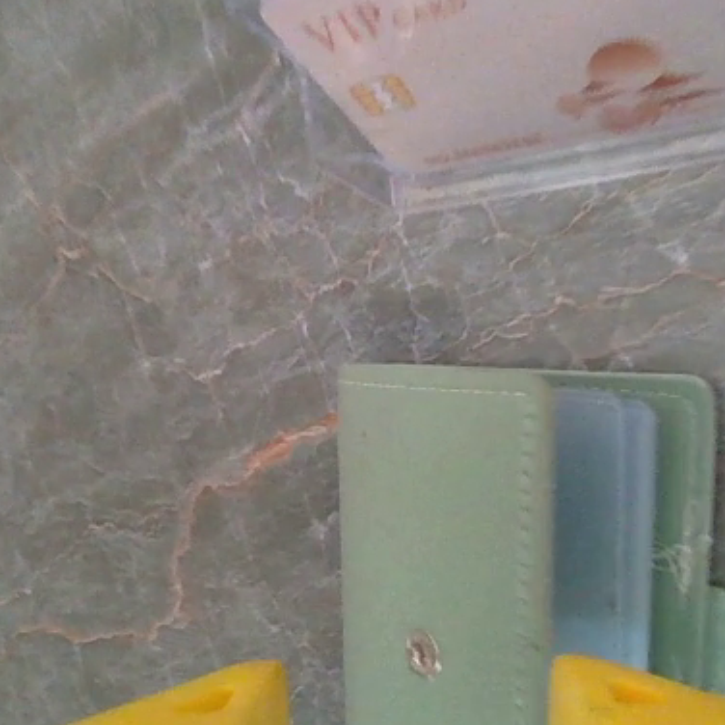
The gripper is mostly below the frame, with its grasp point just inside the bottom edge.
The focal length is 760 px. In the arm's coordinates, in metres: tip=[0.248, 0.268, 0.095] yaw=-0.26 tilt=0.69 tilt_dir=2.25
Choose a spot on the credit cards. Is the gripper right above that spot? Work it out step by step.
Credit cards: pixel (560, 47)
Going straight down, the gripper lands at: (531, 612)
Error right in the image ≈ -0.002 m
Error up in the image ≈ 0.095 m
Image right, in the arm's axes = (cos(yaw), sin(yaw)) = (cos(-0.26), sin(-0.26)) = (0.966, -0.257)
Image up, in the arm's axes = (-sin(yaw), cos(yaw)) = (0.257, 0.966)
Move = error right × image right + error up × image up = -0.002 × (0.966, -0.257) + 0.095 × (0.257, 0.966) = (0.022, 0.092) m
Target = tip + move = (0.248, 0.268) + (0.022, 0.092) = (0.270, 0.360) m
Distance to move = √(0.022² + 0.092²) = 0.095 m
Lined up (within 0.02 m)? 0.095 ≥ 0.02, so no
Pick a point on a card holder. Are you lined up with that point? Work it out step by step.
Card holder: pixel (434, 587)
Going straight down, the gripper lands at: (531, 612)
Error right in the image ≈ -0.021 m
Error up in the image ≈ 0.000 m
Image right, in the arm's axes = (cos(yaw), sin(yaw)) = (cos(-0.26), sin(-0.26)) = (0.966, -0.257)
Image up, in the arm's axes = (-sin(yaw), cos(yaw)) = (0.257, 0.966)
Move = error right × image right + error up × image up = -0.021 × (0.966, -0.257) + 0.000 × (0.257, 0.966) = (-0.020, 0.005) m
Target = tip + move = (0.248, 0.268) + (-0.020, 0.005) = (0.228, 0.273) m
Distance to move = √((-0.020)² + 0.005²) = 0.021 m
Lined up (within 0.02 m)? 0.021 ≥ 0.02, so no
